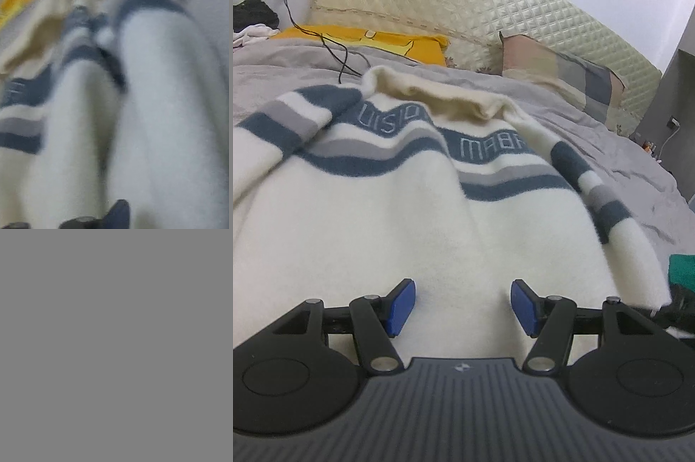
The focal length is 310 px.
- Is the surface at (12, 142) nearer to the camera than the surface at (3, 77), or the other way round?
- the surface at (12, 142)
- From the camera, how far is the surface at (39, 55) (cm)?
- 49.1cm
- Camera-wise, the surface at (14, 0) or the surface at (7, 57), which is closer?
- the surface at (7, 57)
